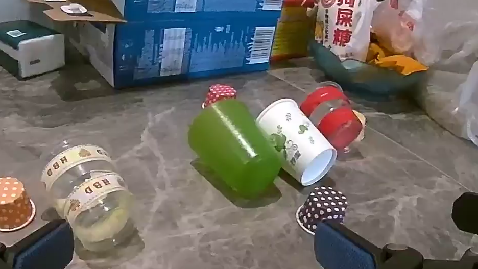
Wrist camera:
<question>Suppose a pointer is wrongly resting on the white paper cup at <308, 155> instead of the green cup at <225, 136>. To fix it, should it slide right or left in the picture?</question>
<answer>left</answer>
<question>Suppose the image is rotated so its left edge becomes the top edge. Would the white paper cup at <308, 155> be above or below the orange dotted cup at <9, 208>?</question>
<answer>below</answer>
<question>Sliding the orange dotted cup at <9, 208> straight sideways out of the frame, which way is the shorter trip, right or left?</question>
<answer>left</answer>
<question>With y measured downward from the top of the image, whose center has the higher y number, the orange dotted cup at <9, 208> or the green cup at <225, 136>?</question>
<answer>the orange dotted cup</answer>
